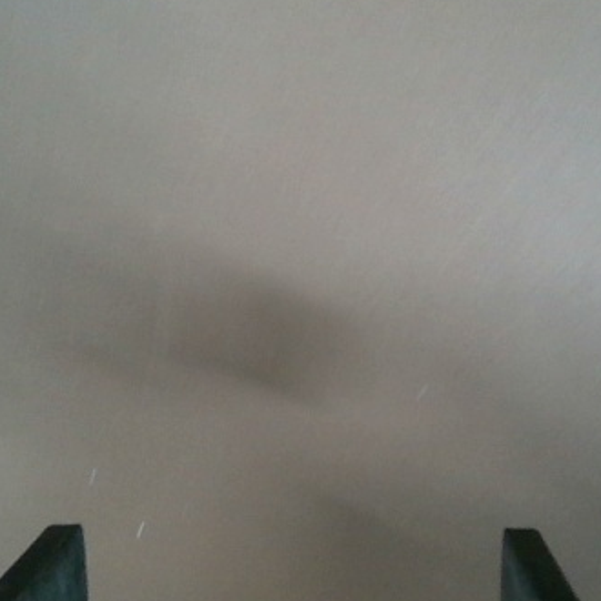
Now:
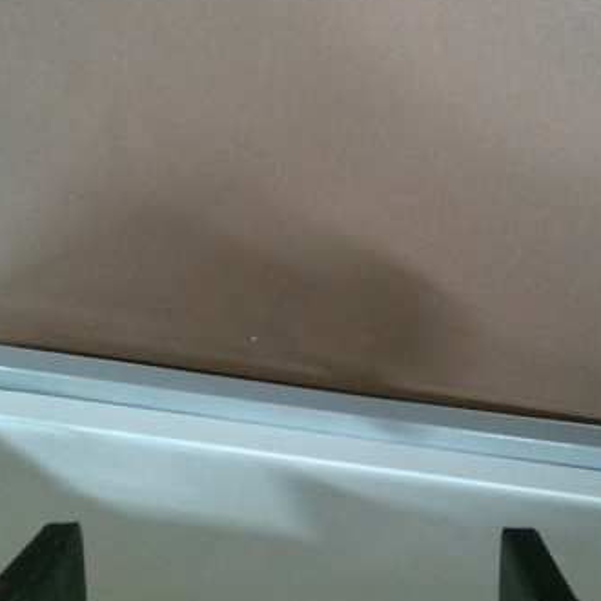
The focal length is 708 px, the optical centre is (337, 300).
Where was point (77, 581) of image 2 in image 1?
on the gripper
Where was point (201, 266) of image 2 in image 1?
out of view
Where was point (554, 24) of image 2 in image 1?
out of view
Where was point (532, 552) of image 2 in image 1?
on the gripper
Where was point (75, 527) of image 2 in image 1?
on the gripper
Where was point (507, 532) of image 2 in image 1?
on the gripper
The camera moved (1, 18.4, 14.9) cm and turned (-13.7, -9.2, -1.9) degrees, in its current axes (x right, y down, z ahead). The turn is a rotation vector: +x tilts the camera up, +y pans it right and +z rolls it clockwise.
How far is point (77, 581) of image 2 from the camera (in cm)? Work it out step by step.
In image 1: it moves with the camera, so can't triangulate
Estimated depth ≈ 14.8 cm
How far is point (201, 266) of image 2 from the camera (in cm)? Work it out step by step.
In image 1: out of view, so can't triangulate
Estimated depth ≈ 20.3 cm
